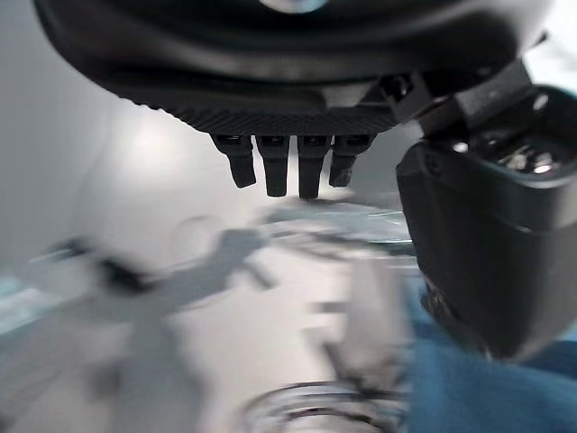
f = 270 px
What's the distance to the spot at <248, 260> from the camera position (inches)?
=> 26.6
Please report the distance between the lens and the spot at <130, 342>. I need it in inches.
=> 23.2
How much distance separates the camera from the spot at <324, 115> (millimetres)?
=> 59
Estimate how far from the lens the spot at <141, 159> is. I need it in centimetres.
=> 57.2
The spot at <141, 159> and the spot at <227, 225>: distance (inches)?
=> 8.8
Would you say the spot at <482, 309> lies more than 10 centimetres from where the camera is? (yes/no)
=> No
